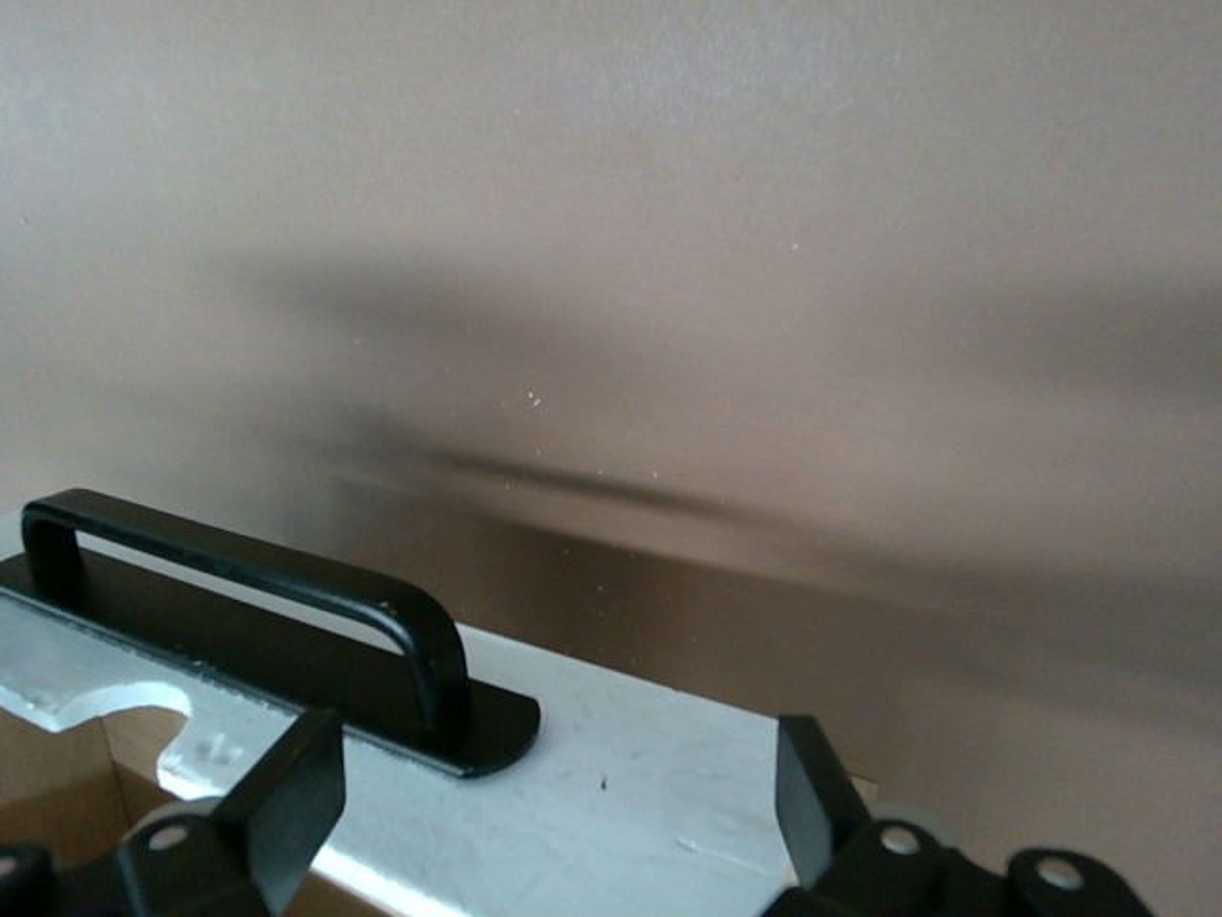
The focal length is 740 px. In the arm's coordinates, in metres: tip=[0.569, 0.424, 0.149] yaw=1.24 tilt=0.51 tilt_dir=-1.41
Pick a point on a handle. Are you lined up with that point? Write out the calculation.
Handle: at (249, 574)
Spot straight below the gripper: (748, 498)
Gap right in the picture ≈ -0.098 m
Gap up in the picture ≈ 0.016 m, after correcting for the viewing angle (in raw pixels, the point is below the landing spot)
Picture right, in the arm's axes = (cos(yaw), sin(yaw)) = (cos(1.24), sin(1.24)) = (0.325, 0.946)
Picture up, in the arm's axes = (-sin(yaw), cos(yaw)) = (-0.946, 0.325)
Move = gap right × picture right + gap up × picture up = -0.098 × (0.325, 0.946) + 0.016 × (-0.946, 0.325) = (-0.047, -0.088) m
New position = tip + move = (0.569, 0.424) + (-0.047, -0.088) = (0.522, 0.336) m
Length of the move = √((-0.047)² + (-0.088)²) = 0.100 m
Lined up (within 0.02 m)? 0.100 ≥ 0.02, so no
